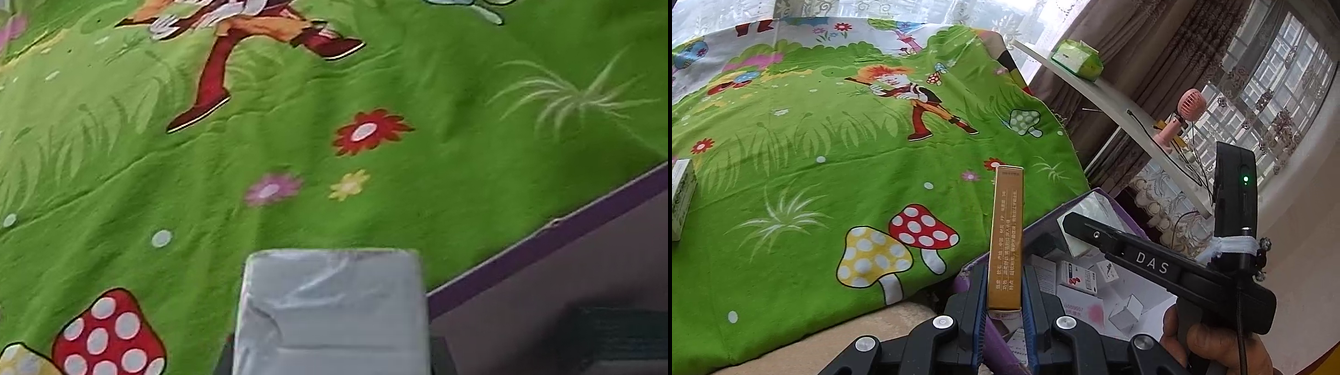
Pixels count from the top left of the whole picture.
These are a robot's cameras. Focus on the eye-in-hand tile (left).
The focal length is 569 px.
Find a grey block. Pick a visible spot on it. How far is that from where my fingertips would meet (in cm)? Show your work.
Where the fingertips would meet: at (343, 357), depth ≈ 12.9 cm
Grey block: at (334, 358), depth ≈ 9.2 cm
Ahead = object depth - fingertip depth = 9.2 - 12.9 = -3.7 cm
Right of the fingertips ≈ -0.2 cm
Down from the fingertips ≈ -1.1 cm
Straight-line distance = √(ahead² + right² + down²) = √((-3.7)² + (-0.2)² + (-1.1)²) = 3.9 cm
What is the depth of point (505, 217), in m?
0.20
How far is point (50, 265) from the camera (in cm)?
26.1
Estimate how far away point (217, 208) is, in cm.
25.2
